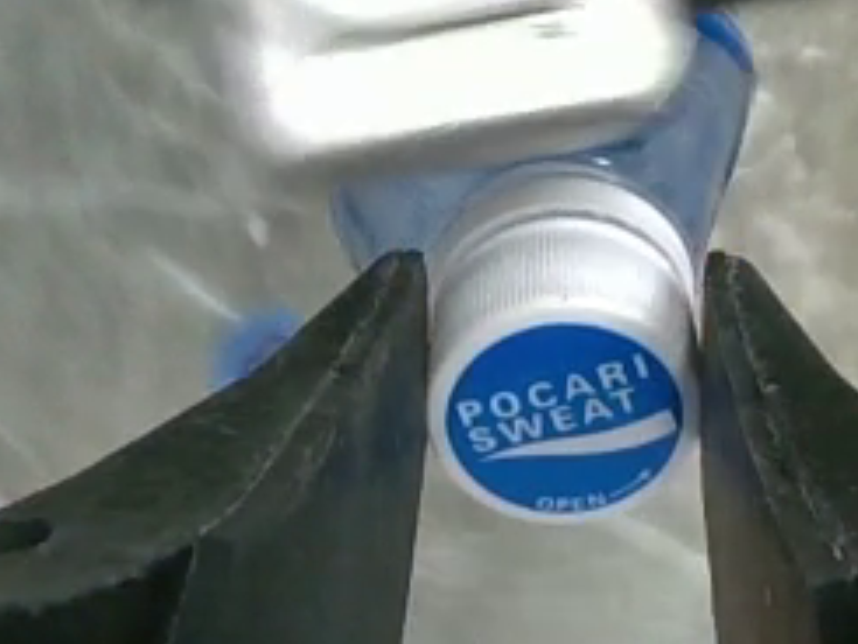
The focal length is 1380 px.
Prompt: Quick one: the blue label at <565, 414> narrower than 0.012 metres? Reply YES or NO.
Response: NO

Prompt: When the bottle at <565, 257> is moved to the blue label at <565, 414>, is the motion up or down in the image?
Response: down

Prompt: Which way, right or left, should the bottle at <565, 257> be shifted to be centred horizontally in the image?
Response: left

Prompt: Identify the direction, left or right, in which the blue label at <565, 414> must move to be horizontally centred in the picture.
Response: left

